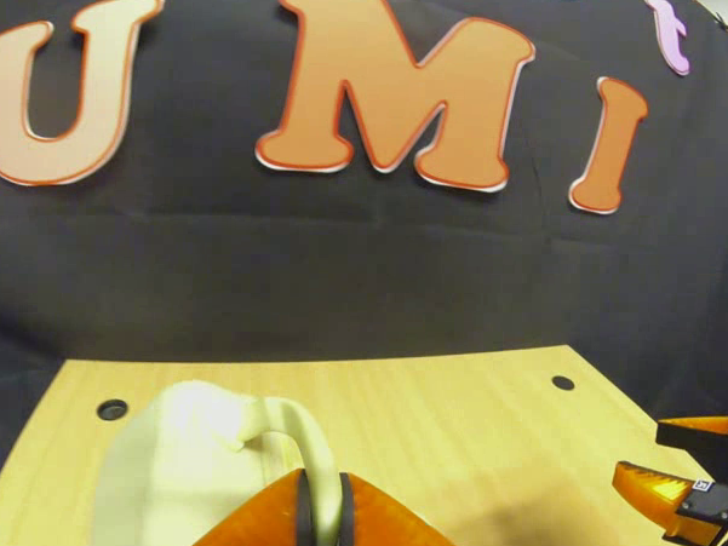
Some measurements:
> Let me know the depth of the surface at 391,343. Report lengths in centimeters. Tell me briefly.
The surface at 391,343 is at a depth of 68.0 centimeters.
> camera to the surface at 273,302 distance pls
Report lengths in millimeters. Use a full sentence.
The estimated depth of the surface at 273,302 from the camera is 576 millimeters.
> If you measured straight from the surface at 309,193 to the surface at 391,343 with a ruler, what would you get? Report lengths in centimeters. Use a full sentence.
The actual distance between the surface at 309,193 and the surface at 391,343 is close to 34.3 centimeters.
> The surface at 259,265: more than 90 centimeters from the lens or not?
no
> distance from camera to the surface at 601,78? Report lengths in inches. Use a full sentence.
From where the picture was taken, the surface at 601,78 is about 19.1 inches away.
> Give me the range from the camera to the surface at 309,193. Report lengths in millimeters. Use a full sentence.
The distance between the lens and the surface at 309,193 is 502 millimeters.
